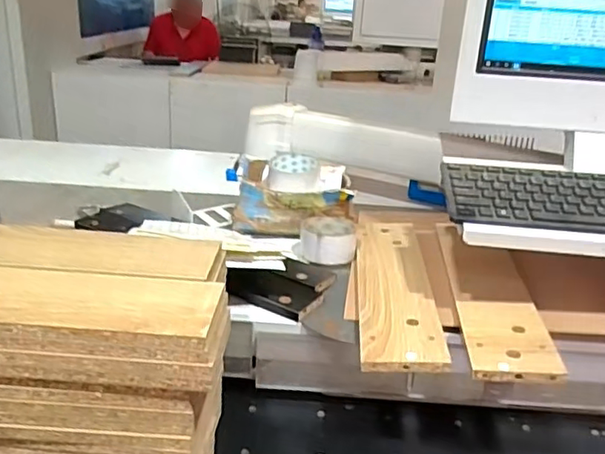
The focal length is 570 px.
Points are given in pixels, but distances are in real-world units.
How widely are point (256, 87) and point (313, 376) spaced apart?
175.6 centimetres

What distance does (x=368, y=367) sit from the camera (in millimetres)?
577

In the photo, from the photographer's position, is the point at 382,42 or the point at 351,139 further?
the point at 382,42

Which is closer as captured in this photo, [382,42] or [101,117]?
[101,117]

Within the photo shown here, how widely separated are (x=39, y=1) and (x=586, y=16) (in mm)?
1833

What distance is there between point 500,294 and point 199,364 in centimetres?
40.1

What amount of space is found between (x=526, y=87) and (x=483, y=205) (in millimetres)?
210

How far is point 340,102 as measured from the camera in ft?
7.314

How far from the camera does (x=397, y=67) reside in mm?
2652

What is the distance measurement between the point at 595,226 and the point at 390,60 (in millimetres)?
2154

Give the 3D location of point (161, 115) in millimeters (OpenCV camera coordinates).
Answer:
(-557, -440, 2262)

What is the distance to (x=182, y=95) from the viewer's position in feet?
7.398

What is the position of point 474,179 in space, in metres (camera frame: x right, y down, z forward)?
(0.204, -0.056, 0.681)

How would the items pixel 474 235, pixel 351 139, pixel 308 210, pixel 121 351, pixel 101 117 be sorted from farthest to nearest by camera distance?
pixel 101 117
pixel 351 139
pixel 308 210
pixel 474 235
pixel 121 351

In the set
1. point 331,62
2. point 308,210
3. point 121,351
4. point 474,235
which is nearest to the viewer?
point 121,351

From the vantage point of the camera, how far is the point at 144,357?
0.445m

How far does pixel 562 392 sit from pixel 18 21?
6.276ft

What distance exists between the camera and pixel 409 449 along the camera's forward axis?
2.097 feet

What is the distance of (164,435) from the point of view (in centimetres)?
47.3

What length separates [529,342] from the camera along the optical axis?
0.601m

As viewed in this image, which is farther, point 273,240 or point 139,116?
point 139,116

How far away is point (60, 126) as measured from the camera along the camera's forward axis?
2169mm

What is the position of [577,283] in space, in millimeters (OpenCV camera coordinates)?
(355, 73, 743)
